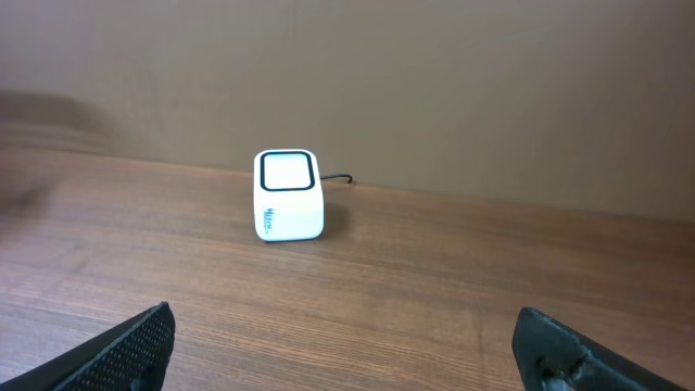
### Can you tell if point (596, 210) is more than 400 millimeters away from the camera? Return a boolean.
true

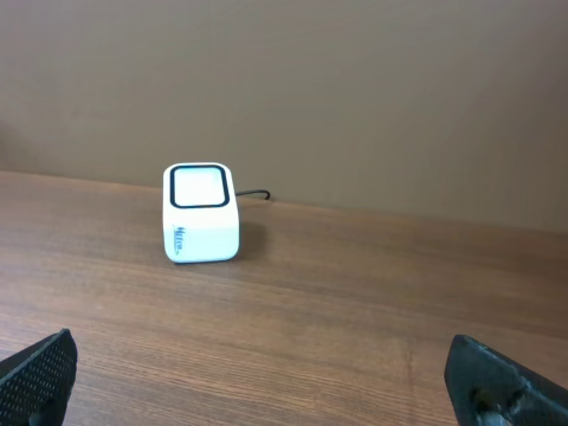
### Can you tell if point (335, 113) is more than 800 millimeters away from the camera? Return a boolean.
false

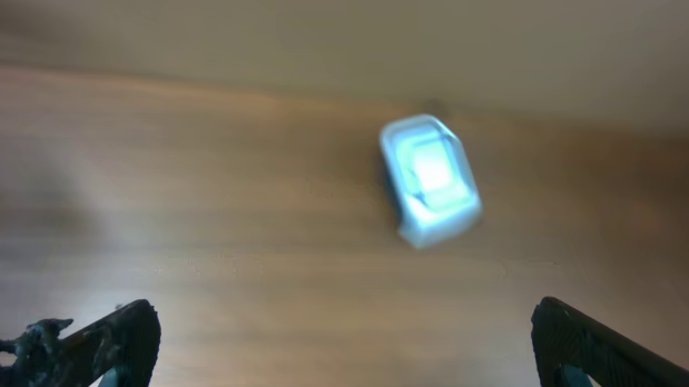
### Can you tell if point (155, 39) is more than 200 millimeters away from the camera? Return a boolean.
true

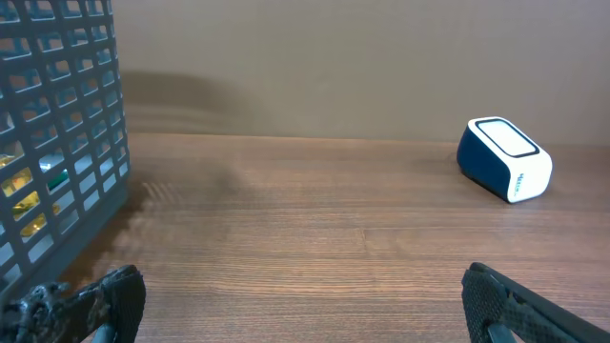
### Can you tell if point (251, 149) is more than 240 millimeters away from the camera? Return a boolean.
true

